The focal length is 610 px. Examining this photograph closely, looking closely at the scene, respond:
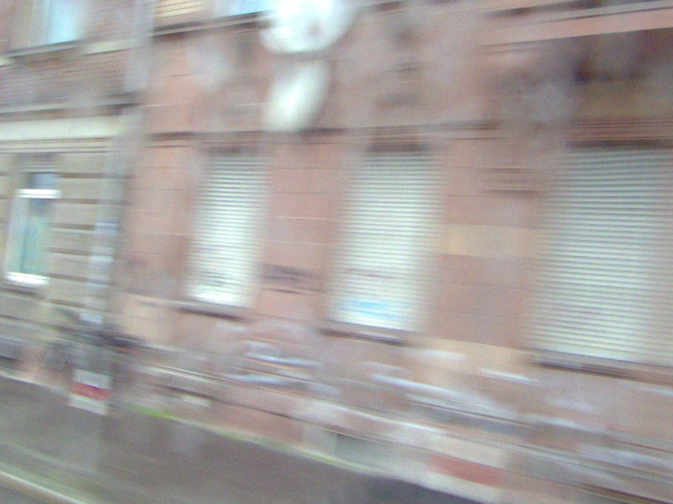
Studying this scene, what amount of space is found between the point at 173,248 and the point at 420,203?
317 centimetres

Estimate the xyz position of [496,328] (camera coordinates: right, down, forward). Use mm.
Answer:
(1513, 717, 6071)

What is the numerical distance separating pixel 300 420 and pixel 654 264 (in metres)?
3.68

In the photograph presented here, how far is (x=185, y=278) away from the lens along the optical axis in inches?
307

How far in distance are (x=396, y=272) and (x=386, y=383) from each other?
46.1 inches

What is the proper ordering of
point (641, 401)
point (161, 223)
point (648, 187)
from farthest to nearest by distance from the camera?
point (161, 223)
point (648, 187)
point (641, 401)

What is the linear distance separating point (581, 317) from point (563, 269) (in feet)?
1.54

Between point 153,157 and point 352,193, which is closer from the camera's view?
point 352,193

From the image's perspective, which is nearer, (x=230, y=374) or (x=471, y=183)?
(x=471, y=183)

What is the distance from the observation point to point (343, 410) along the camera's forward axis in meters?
6.51

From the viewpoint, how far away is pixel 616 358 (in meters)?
5.88

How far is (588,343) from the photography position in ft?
19.7

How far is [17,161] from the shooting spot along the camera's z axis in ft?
30.9

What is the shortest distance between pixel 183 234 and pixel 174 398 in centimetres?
203

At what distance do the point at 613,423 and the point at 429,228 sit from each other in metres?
2.48

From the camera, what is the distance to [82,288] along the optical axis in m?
8.27

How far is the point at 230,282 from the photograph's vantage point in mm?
7679

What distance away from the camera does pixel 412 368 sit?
6.40m

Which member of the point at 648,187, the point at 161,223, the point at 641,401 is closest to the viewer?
the point at 641,401

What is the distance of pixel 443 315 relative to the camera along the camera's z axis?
6277 millimetres

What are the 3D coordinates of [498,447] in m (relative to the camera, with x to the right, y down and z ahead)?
(1.50, 1.76, 5.81)

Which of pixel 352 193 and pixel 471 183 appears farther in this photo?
pixel 352 193

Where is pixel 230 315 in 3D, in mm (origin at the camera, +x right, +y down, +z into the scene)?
(-1286, 732, 7282)
